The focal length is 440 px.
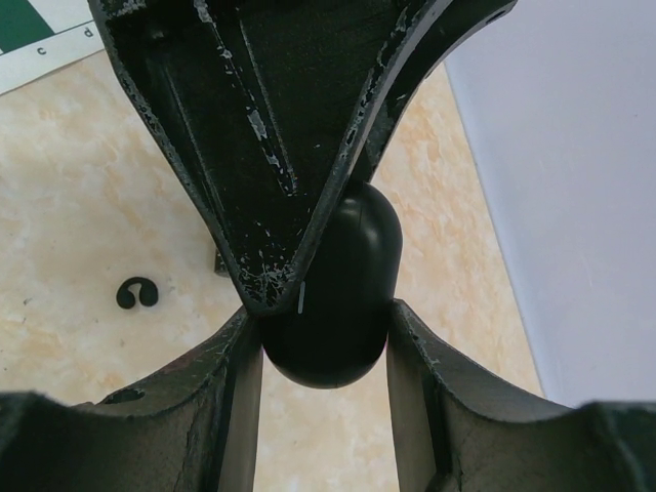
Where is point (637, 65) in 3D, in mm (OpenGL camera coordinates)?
(336, 196, -468)

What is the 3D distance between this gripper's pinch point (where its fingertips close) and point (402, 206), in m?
0.364

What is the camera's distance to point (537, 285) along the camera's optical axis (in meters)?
0.612

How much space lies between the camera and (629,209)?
505mm

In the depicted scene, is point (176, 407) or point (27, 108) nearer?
point (176, 407)

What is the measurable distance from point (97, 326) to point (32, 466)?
0.288m

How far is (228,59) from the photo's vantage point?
9.9 centimetres

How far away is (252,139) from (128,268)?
24.5 cm

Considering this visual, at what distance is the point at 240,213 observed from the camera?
111mm

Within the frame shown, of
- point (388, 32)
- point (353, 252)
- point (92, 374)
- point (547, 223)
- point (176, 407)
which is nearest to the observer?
point (176, 407)

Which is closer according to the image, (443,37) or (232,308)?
(443,37)

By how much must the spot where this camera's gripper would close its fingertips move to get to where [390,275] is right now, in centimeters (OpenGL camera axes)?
(1.8, 1.3, 2.2)

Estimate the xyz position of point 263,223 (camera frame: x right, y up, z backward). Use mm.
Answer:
(-16, 5, -111)

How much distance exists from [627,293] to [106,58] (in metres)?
0.599

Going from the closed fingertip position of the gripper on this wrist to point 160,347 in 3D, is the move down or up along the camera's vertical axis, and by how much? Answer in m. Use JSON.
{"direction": "down", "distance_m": 0.051}

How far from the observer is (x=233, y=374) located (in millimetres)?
95

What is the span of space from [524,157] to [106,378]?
54.1 cm

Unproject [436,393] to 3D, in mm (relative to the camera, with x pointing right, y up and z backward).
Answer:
(20, -27, -81)

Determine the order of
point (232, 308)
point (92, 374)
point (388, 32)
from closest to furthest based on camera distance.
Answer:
1. point (388, 32)
2. point (92, 374)
3. point (232, 308)

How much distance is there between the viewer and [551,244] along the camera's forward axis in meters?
0.583

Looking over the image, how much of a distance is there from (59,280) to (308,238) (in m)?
0.244

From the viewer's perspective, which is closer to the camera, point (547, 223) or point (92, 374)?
point (92, 374)

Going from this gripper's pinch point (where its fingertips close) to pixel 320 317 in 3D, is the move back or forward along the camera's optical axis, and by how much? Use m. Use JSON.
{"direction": "back", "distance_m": 0.023}

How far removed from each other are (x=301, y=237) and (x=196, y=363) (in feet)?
0.126

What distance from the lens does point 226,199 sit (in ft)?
0.362

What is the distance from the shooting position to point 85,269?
0.974 ft

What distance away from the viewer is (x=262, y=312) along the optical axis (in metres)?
0.121
